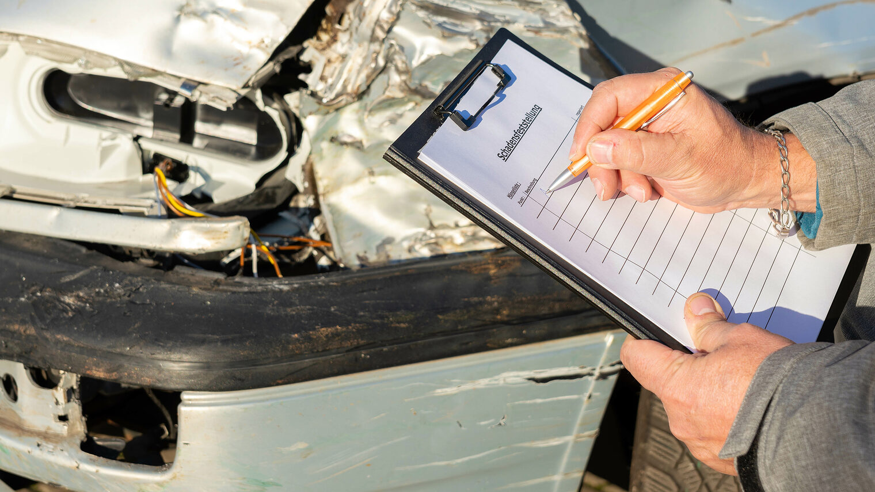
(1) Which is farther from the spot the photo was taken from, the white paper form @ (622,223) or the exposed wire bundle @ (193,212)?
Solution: exposed wire bundle
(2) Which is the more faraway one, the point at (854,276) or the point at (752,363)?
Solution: point at (854,276)
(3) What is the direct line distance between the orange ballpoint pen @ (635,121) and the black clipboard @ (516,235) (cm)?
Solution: 10.9
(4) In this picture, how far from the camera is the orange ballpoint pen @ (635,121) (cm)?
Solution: 37.8
